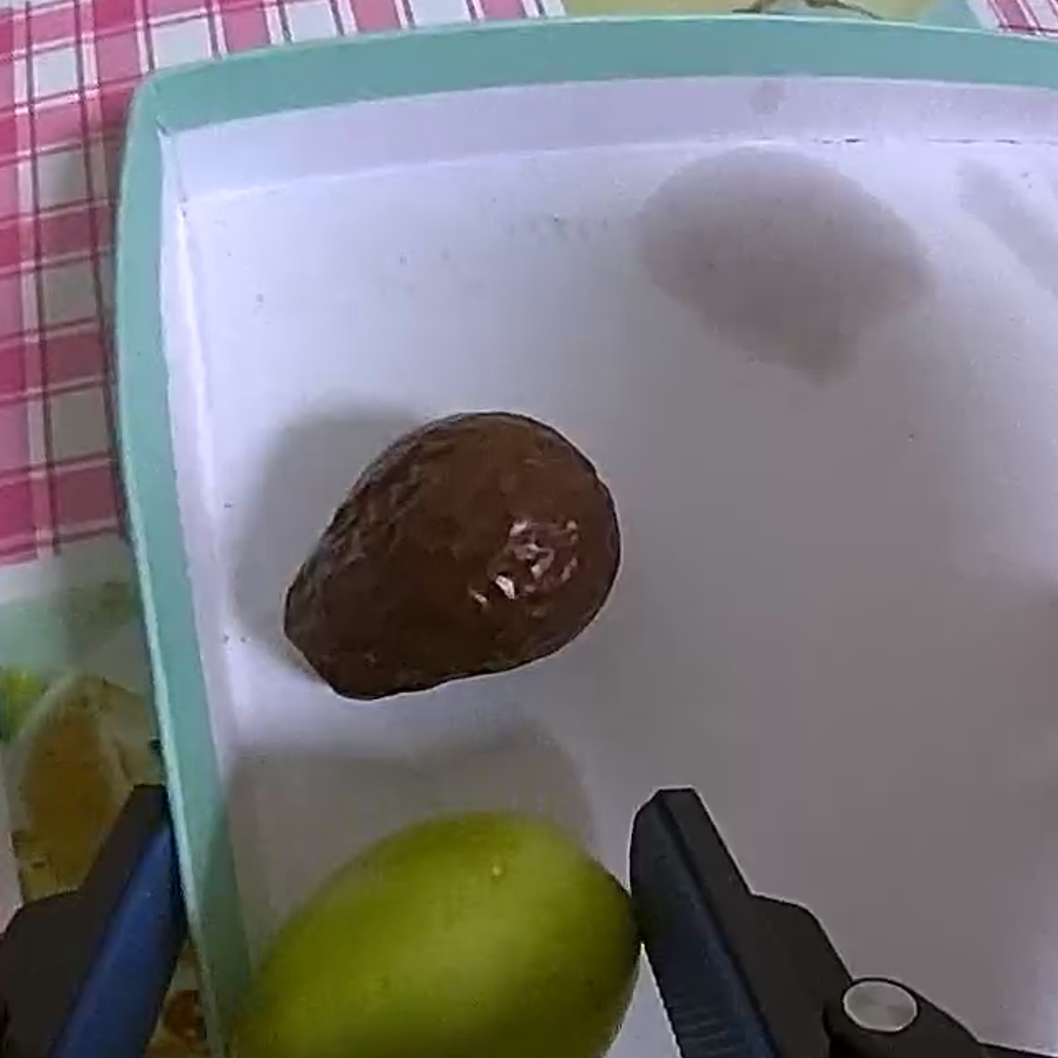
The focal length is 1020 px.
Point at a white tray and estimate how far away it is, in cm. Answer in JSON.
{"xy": [913, 336], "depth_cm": 16.7}
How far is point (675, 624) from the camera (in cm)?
14.7
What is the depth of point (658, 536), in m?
0.15
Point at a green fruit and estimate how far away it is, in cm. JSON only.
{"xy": [445, 992], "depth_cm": 9.3}
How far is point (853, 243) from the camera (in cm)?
17.3
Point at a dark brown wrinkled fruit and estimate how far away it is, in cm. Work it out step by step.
Location: (471, 551)
Endpoints: (292, 585), (614, 511)
Apparent size = √((614 - 292)² + (585 - 511)²) = 330 px
Real size ≈ 4.2 cm
Depth = focal length · real size / apparent size = 1020 · 4.2 / 330 = 13.0 cm
